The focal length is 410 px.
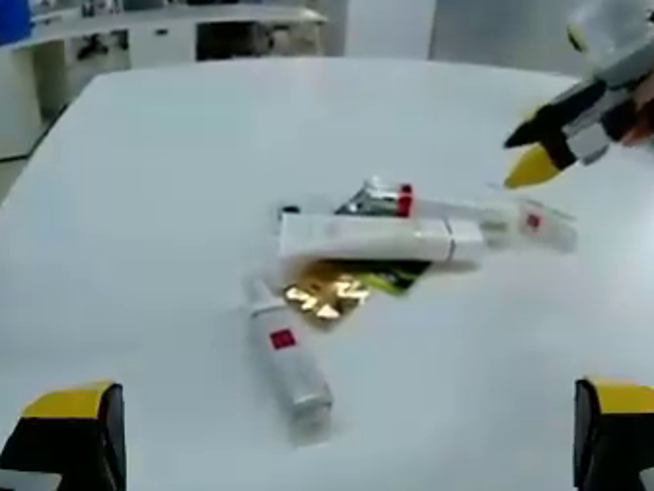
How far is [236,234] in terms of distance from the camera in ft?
1.301

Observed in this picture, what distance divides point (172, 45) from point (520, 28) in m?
2.373

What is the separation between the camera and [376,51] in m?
2.737

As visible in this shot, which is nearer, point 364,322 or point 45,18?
point 364,322

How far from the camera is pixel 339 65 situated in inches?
40.95

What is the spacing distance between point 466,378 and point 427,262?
0.426 ft

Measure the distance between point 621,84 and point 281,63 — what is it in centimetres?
93.2

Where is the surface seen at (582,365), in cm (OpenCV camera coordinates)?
(20.6, 10.2, 27.8)

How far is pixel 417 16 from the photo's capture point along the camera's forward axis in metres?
2.642

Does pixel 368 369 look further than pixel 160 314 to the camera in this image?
No

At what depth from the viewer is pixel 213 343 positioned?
28.7 cm

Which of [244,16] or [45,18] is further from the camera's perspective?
[45,18]

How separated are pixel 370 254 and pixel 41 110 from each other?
9.210 ft

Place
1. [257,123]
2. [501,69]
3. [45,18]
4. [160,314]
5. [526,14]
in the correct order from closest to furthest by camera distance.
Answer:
1. [160,314]
2. [257,123]
3. [501,69]
4. [526,14]
5. [45,18]

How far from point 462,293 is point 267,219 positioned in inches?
8.12

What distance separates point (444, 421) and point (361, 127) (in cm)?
51.0

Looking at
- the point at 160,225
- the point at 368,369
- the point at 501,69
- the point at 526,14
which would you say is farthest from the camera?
the point at 526,14

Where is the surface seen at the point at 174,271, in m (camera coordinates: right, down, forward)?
(-0.135, 0.025, 0.347)

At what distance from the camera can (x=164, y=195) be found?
1.463ft

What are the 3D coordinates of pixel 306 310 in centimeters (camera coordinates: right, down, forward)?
(-1.6, 5.1, 32.0)

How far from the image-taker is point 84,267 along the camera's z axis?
0.337 metres

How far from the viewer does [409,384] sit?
26.9 centimetres

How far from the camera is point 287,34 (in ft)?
11.795
